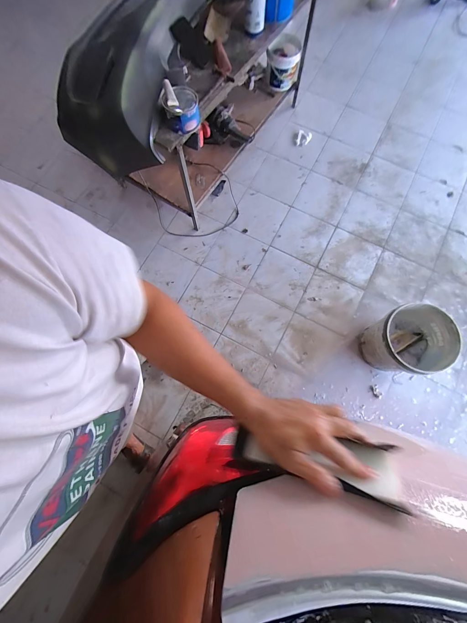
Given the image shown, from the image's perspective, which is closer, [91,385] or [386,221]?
[91,385]

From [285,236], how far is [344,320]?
59.9cm

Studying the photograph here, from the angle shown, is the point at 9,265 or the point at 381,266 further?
the point at 381,266

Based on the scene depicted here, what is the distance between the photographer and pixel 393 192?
1.628m

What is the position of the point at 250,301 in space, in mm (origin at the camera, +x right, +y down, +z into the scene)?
(93, -55, 1471)

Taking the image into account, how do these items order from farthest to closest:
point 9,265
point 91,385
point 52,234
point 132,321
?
point 132,321 → point 91,385 → point 52,234 → point 9,265

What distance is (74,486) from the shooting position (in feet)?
0.972

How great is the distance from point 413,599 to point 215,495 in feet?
0.778

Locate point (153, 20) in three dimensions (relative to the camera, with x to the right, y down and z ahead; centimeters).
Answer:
(-32.1, -116.8, 106.0)

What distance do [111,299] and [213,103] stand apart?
3.897 ft

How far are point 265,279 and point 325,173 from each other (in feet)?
2.708

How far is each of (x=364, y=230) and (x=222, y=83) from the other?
104.3 centimetres

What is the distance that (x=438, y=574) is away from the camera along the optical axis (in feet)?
0.923

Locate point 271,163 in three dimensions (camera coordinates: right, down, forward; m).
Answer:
(0.243, -0.943, 1.683)

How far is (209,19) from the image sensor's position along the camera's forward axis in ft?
3.881

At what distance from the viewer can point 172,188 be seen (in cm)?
155.5

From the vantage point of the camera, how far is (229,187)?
5.326ft

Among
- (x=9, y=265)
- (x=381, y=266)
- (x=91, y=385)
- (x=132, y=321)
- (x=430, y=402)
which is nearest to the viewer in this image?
(x=9, y=265)

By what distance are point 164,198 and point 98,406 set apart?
1453 millimetres

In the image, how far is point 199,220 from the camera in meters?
1.584

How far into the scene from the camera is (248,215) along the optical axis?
5.264 ft

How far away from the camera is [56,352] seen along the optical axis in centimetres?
19.8

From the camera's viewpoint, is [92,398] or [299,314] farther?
[299,314]
